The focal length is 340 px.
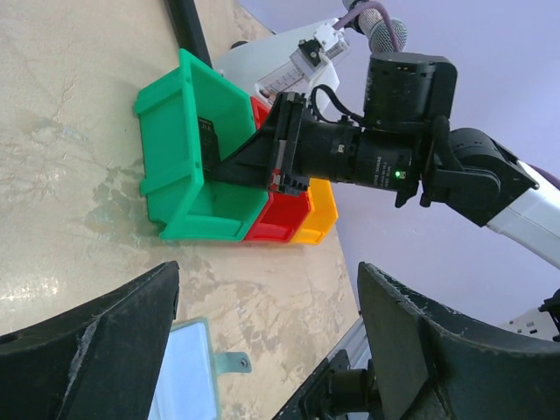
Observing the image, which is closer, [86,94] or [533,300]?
[86,94]

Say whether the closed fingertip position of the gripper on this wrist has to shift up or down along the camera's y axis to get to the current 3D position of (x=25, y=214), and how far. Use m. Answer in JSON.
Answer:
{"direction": "up", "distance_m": 0.023}

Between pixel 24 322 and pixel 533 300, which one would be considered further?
pixel 533 300

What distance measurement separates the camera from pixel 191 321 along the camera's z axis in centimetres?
35.4

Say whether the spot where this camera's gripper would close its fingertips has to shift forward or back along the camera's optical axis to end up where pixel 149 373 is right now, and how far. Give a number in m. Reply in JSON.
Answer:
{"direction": "back", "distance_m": 0.035}

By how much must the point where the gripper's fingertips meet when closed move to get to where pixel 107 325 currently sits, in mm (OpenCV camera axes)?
(-37, 4, -63)

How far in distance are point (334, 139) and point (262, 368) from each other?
30.2cm

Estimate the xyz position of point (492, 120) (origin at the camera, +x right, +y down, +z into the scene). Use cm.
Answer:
(42.5, -19.0, 69.5)

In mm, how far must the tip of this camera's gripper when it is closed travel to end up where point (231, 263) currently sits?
299

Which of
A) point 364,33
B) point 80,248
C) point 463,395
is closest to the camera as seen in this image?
point 463,395

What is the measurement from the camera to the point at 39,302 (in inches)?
9.33

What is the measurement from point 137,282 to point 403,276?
0.757 metres

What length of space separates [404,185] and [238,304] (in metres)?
0.249

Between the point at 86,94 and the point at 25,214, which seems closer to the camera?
the point at 25,214

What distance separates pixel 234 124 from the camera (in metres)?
0.424

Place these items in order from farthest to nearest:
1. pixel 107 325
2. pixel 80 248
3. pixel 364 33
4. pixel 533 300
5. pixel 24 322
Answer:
pixel 533 300 > pixel 364 33 > pixel 80 248 > pixel 24 322 > pixel 107 325

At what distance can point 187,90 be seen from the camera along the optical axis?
0.323m

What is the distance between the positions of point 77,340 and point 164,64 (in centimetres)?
42.7

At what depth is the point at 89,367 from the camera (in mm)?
78

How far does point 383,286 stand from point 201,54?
44.4 cm

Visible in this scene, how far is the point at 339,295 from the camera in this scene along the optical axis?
730 mm

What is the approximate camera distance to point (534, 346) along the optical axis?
0.060m

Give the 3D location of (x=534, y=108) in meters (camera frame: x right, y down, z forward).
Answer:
(0.488, -0.204, 0.662)

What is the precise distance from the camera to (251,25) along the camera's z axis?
709 mm

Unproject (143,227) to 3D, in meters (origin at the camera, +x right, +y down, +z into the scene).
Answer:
(-0.139, 0.014, 0.334)

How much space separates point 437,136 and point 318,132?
10.4 centimetres

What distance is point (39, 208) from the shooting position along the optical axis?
253 mm
